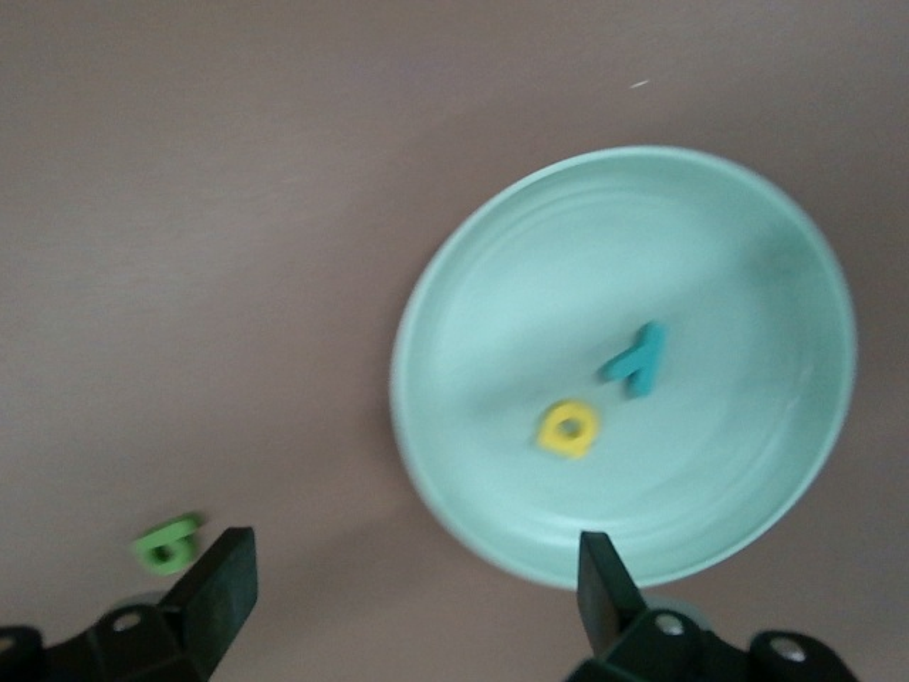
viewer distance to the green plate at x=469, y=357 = 25.1cm
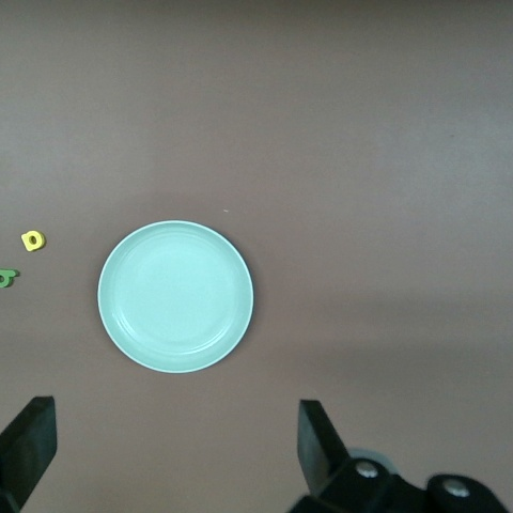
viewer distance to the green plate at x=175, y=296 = 54.8cm
